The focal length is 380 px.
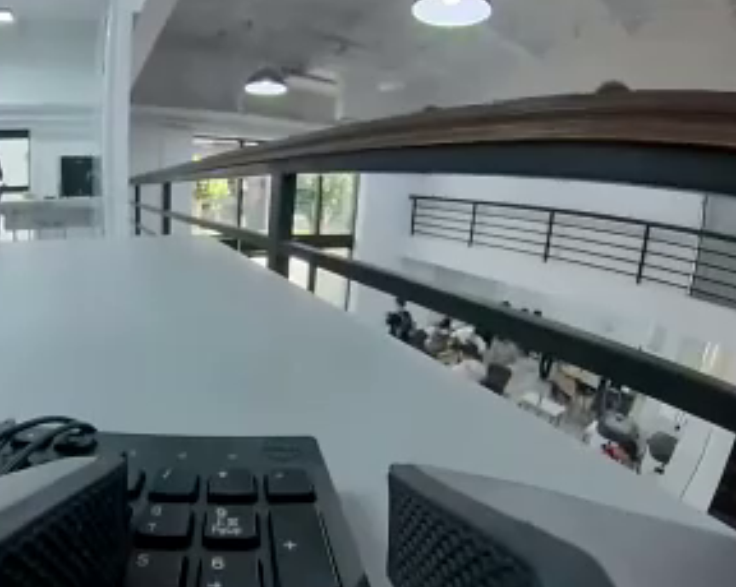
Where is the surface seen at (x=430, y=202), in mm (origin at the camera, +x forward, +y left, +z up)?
(7334, -1203, 1673)

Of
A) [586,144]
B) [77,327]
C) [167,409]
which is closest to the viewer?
[167,409]

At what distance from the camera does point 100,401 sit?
0.187m

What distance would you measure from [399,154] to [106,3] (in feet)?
8.891

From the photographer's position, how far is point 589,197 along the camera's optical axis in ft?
17.630

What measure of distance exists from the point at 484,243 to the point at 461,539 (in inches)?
268.56

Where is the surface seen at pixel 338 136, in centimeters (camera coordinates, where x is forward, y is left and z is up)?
(59.9, 3.9, 25.2)

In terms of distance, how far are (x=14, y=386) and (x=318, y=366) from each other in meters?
0.211

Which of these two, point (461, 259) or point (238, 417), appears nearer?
point (238, 417)

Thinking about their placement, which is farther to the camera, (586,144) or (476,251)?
(476,251)

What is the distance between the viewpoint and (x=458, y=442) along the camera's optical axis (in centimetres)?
21.3

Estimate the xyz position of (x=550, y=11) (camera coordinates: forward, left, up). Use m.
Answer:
(4.040, -2.385, 3.250)

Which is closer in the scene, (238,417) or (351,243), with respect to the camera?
(238,417)

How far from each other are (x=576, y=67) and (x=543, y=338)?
5.861 m

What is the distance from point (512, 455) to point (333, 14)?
5.246 metres

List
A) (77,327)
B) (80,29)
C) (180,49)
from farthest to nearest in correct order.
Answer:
(180,49)
(80,29)
(77,327)

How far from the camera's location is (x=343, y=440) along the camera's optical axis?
0.201 meters

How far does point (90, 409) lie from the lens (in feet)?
0.581

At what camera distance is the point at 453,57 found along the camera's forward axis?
5.250 metres

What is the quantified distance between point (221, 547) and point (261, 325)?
26.7cm

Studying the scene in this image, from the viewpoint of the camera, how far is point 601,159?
334 millimetres

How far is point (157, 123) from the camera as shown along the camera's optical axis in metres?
4.392

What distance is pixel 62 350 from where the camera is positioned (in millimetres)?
232
